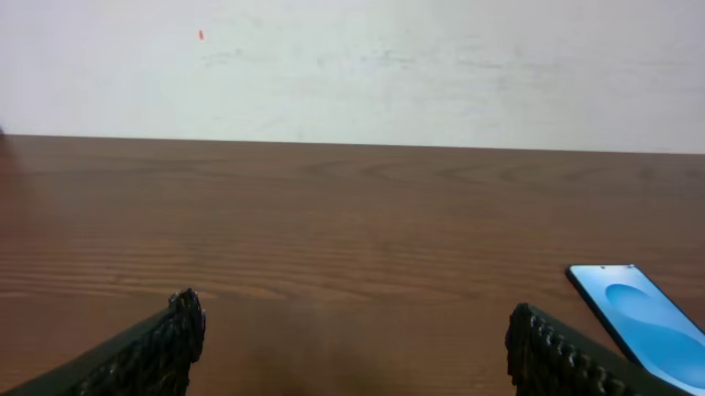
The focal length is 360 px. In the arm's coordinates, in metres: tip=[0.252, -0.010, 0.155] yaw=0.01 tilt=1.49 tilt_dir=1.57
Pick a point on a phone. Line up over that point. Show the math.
Phone: at (659, 339)
Going straight down, the gripper lands: below the picture
Offset right in the picture ≈ 0.254 m
Offset up in the picture ≈ 0.123 m
Picture right, in the arm's axes = (cos(yaw), sin(yaw)) = (cos(0.01), sin(0.01)) = (1.000, 0.010)
Picture up, in the arm's axes = (-sin(yaw), cos(yaw)) = (-0.010, 1.000)
Move = offset right × picture right + offset up × picture up = 0.254 × (1.000, 0.010) + 0.123 × (-0.010, 1.000) = (0.253, 0.126) m
New position = tip + move = (0.252, -0.010) + (0.253, 0.126) = (0.505, 0.116) m
Length of the move = √(0.253² + 0.126²) = 0.283 m
Lined up to begin with (within 0.02 m)? 0.283 ≥ 0.02, so no
